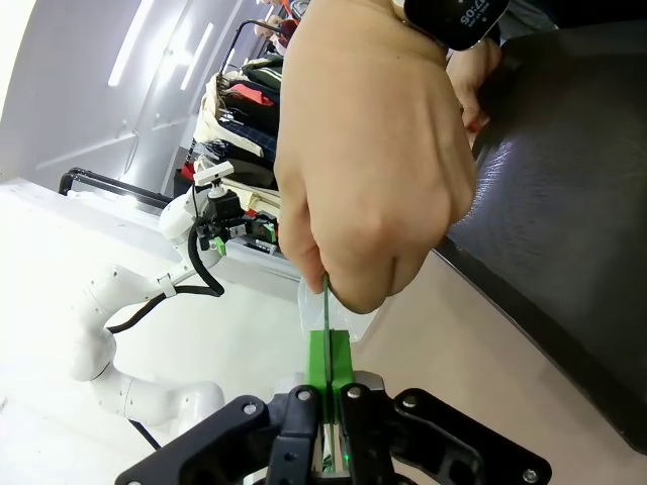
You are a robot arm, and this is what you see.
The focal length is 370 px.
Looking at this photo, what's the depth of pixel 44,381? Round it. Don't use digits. one hundred ninety-four centimetres
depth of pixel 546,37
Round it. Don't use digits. thirty centimetres
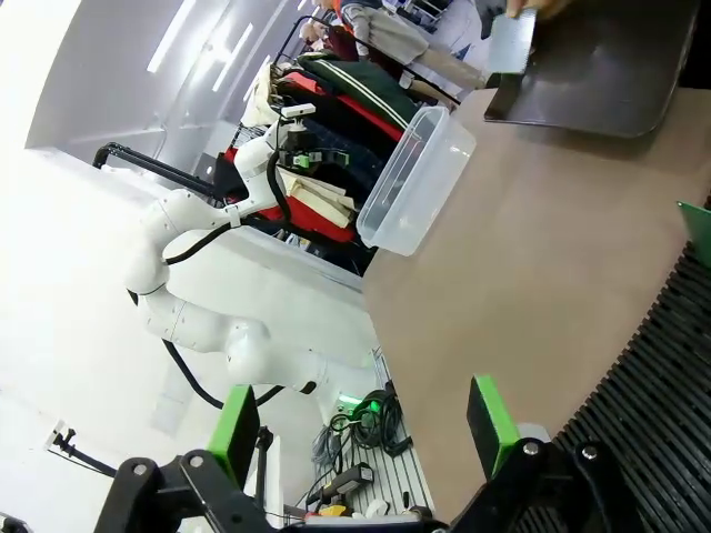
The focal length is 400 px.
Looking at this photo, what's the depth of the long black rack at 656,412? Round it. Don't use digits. twenty-three centimetres
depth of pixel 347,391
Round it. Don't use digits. one hundred centimetres
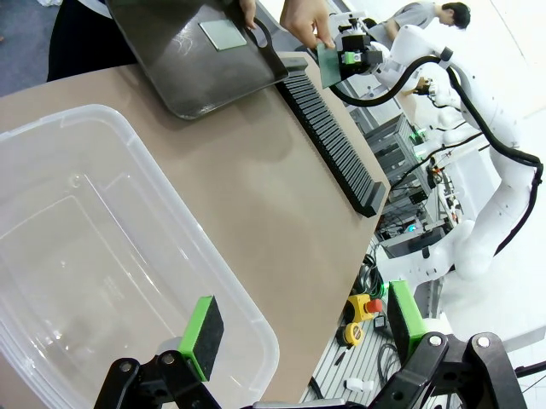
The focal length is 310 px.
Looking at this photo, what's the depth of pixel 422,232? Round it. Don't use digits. two hundred seventy-seven centimetres
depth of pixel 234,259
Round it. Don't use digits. forty-six centimetres
